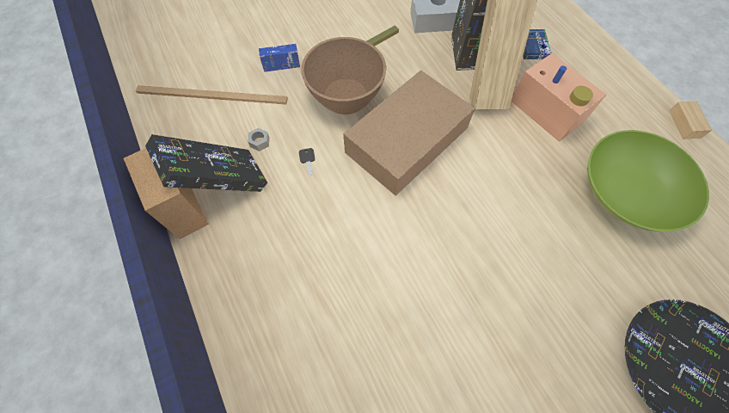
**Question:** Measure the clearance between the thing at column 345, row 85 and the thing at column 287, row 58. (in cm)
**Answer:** 4.9 cm

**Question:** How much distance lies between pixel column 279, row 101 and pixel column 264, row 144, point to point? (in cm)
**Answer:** 9.9 cm

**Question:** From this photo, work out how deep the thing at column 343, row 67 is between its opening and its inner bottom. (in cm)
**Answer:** 6.7 cm

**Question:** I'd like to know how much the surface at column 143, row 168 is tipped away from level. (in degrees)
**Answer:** 0°

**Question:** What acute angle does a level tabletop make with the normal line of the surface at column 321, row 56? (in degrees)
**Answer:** 18°

